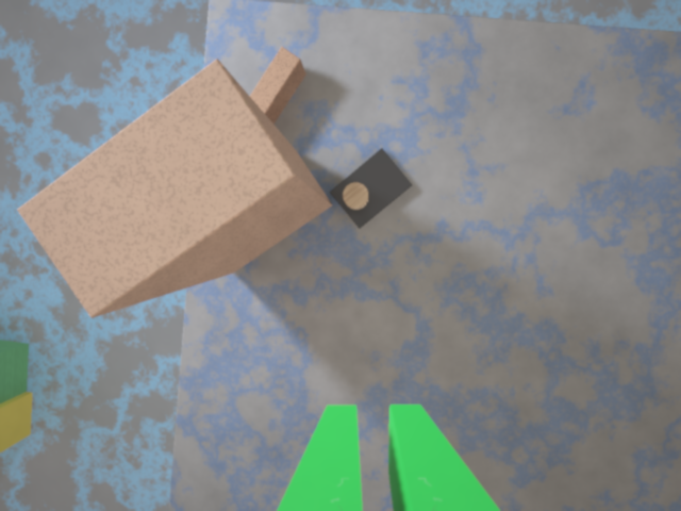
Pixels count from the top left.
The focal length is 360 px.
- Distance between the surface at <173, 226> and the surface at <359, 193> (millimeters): 198mm
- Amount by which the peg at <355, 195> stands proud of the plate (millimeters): 22mm
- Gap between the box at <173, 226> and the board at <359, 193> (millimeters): 5mm
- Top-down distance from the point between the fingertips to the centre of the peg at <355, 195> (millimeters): 77mm
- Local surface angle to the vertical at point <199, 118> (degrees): 90 degrees
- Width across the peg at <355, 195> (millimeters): 24mm
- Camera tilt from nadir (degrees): 5 degrees
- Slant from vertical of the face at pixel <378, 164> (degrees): 90 degrees
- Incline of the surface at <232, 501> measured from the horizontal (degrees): 0 degrees
